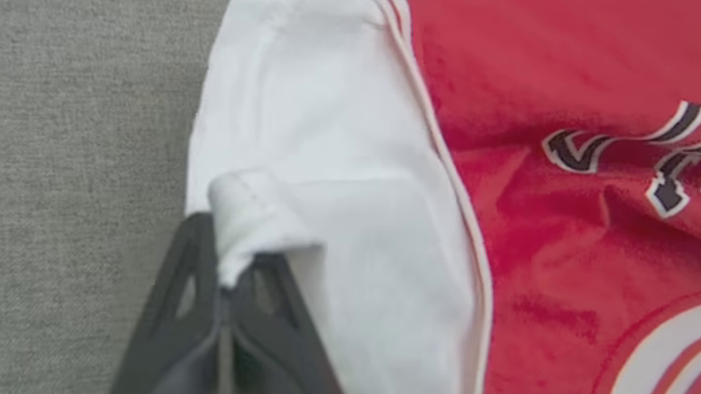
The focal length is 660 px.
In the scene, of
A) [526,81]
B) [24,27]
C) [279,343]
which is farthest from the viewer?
[526,81]

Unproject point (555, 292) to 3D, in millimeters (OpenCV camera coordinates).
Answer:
(64, 31, 232)

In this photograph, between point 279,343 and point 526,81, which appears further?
point 526,81

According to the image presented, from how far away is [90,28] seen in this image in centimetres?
19.0

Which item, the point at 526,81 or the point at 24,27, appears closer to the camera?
the point at 24,27

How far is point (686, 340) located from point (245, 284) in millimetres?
208

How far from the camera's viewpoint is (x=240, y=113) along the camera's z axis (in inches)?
5.75

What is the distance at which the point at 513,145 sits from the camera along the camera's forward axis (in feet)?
0.763

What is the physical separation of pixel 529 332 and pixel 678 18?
0.180 meters

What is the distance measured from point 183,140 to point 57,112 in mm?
38

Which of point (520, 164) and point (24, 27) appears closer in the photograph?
point (24, 27)

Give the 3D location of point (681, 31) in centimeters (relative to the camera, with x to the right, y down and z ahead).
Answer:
(14.1, -7.3, 32.0)

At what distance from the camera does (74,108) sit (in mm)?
179

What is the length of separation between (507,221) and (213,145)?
0.122 m

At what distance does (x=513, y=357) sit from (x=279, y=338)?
156mm

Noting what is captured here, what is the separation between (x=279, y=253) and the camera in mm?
92

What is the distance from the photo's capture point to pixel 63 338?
15.9 centimetres

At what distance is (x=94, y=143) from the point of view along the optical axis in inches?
7.03

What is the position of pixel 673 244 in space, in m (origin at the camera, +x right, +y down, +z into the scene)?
(0.111, 0.016, 0.260)

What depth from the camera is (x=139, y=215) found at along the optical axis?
0.584 ft

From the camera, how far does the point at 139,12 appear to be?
0.658 feet

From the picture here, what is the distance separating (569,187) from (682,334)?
0.064 metres

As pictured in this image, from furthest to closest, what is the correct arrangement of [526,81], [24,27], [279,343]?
1. [526,81]
2. [24,27]
3. [279,343]
